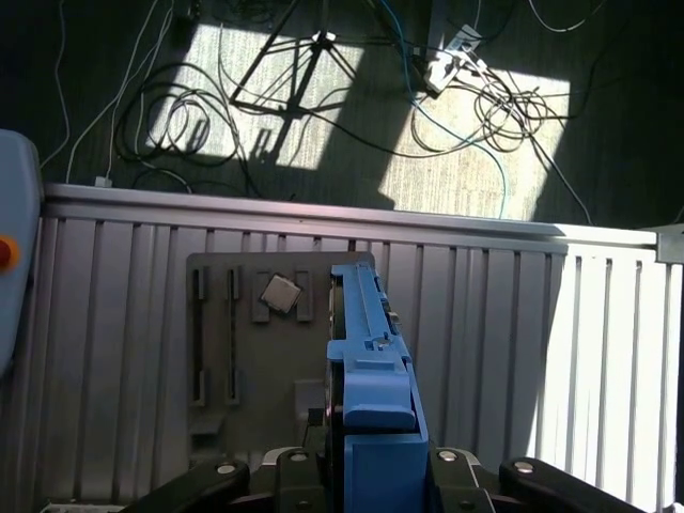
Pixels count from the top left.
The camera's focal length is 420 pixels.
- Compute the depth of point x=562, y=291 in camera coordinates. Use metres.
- Approx. 0.51 metres
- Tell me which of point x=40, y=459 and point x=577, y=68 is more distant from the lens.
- Point x=577, y=68
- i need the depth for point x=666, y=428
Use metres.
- Approx. 0.52 metres
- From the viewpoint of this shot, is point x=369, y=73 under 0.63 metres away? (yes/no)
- No
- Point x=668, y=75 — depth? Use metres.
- Approx. 1.42 metres
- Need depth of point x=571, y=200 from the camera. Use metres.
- Approx. 1.39 metres
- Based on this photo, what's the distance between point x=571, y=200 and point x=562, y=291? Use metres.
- Approx. 1.04 metres
